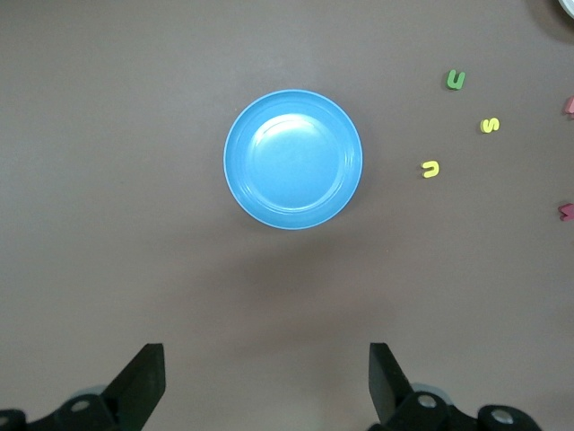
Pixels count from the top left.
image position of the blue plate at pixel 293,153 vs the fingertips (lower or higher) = higher
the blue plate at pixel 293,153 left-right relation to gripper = right
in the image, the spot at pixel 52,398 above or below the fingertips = below
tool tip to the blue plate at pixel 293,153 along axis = 0.357 meters
